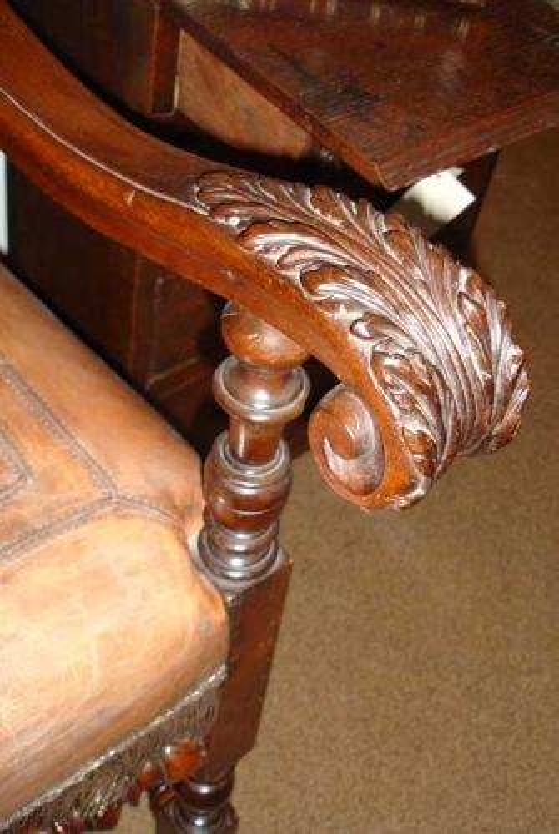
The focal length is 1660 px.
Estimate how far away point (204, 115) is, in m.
1.204
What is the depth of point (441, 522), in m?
1.562
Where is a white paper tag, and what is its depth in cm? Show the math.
Position in the image: (434, 200)
Edge pixels: (404, 216), (464, 185)
Apparent size = √((464 - 404)² + (216 - 185)²) = 68 px
True size ≈ 5.4 cm
Depth = focal length · true size / apparent size = 1660 · 5.4 / 68 = 131.8 cm
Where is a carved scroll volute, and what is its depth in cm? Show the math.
Position in the image: (381, 336)
Edge pixels: (267, 179), (464, 452)
Apparent size = √((464 - 267)² + (452 - 179)²) = 337 px
True size ≈ 16.8 cm
Depth = focal length · true size / apparent size = 1660 · 16.8 / 337 = 82.8 cm
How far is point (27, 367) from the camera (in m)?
1.017
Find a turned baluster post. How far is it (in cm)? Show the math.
Position in the image: (249, 447)
Edge pixels: (232, 587), (266, 324)
Apparent size = √((266 - 232)² + (587 - 324)²) = 265 px
True size ≈ 15.0 cm
Depth = focal length · true size / apparent size = 1660 · 15.0 / 265 = 94.0 cm
